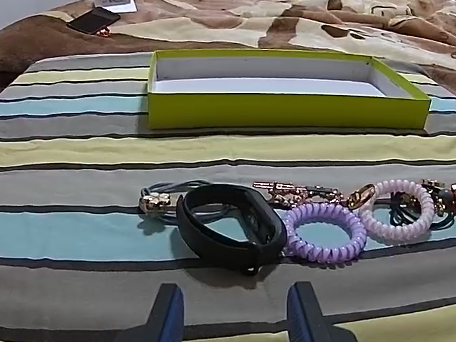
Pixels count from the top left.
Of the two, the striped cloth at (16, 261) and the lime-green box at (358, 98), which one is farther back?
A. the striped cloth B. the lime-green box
B
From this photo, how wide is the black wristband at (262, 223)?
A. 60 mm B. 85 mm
A
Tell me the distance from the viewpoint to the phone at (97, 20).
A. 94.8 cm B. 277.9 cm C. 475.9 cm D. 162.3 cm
A
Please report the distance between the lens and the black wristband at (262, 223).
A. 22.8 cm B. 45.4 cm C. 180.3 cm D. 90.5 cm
A
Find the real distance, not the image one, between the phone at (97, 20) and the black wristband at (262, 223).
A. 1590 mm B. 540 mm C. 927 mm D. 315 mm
C
